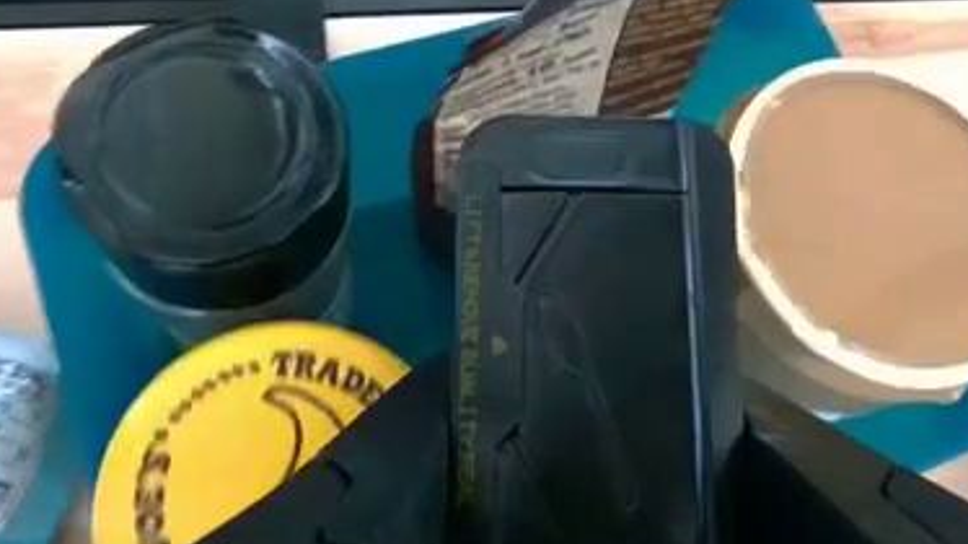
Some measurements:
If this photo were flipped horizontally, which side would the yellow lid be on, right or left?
right
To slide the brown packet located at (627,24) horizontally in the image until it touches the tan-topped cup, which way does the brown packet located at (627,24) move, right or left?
right
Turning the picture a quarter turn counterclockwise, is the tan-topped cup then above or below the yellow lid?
above
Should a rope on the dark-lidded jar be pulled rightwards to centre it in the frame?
yes
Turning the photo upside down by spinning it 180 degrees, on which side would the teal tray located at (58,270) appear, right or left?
right
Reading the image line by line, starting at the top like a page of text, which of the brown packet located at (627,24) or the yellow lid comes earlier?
the brown packet
